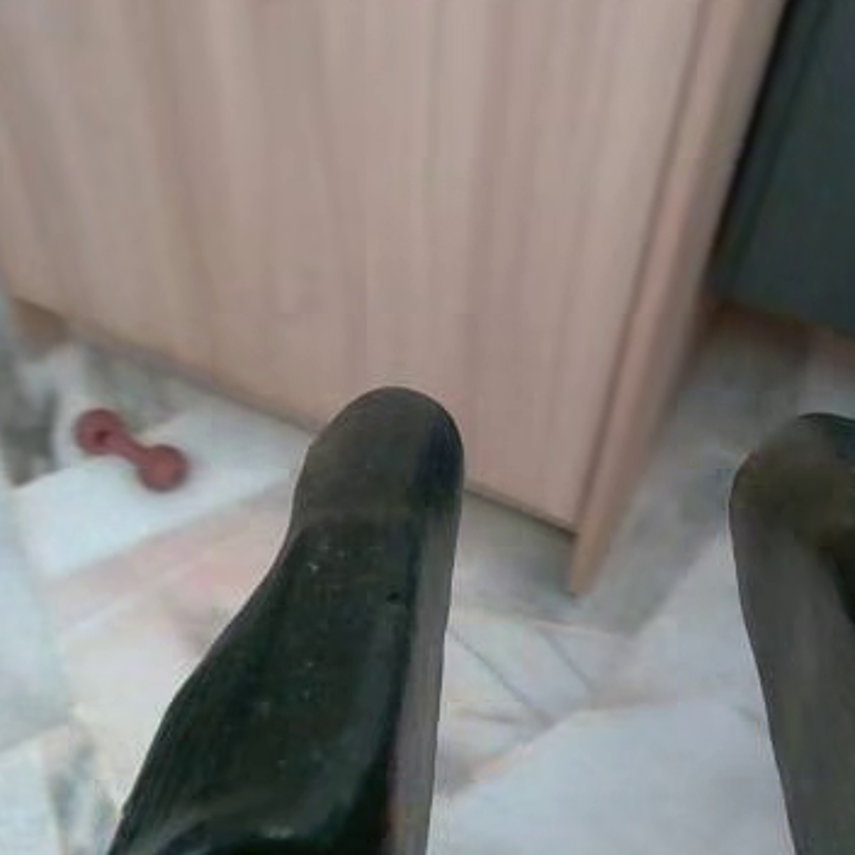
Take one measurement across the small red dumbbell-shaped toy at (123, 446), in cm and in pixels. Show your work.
Actual span ~ 10.3 cm
Opposite edges: (79, 420), (182, 480)
Span in the image = sqrt((182 - 79)**2 + (480 - 420)**2) = 119 px
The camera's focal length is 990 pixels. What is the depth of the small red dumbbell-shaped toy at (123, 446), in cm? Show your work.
Distance = focal length * actual span / span in the image = 990 * 10.3 / 119 = 85.7 cm
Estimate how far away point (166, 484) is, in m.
0.80
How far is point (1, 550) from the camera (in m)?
0.76
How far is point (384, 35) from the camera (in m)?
0.52
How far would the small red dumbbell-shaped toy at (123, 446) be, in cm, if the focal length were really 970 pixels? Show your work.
Distance = focal length * actual span / span in the image = 970 * 10.3 / 119 = 84.0 cm
